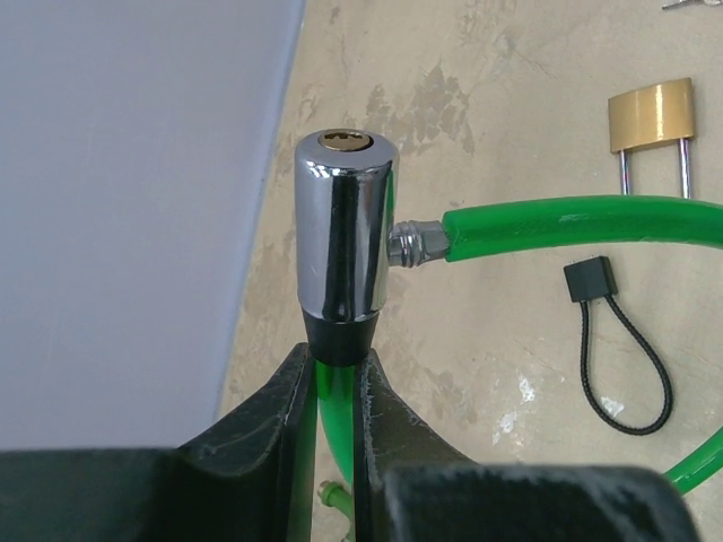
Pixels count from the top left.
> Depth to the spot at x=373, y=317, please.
About 11.5 cm.
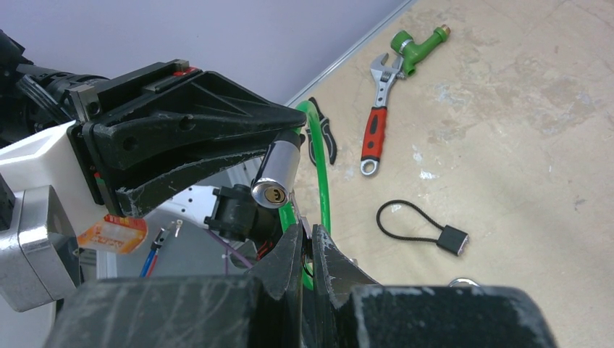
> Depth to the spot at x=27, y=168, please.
About 13.7 cm.
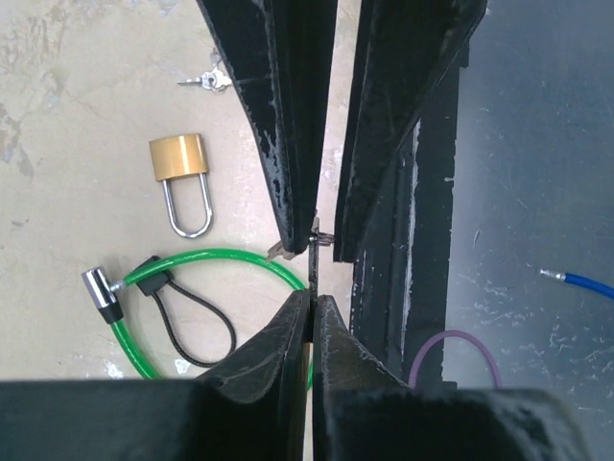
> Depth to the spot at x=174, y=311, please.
About 46.0 cm.
